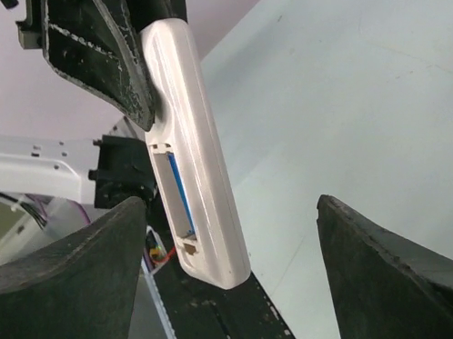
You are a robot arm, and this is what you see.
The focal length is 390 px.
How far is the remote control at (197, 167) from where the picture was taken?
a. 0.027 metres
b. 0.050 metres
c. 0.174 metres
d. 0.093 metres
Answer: c
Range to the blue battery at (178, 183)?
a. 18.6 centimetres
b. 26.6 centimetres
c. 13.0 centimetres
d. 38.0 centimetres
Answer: a
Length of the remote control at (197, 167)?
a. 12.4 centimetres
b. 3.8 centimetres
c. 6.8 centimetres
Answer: a
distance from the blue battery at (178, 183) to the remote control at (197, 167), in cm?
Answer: 1.7 centimetres
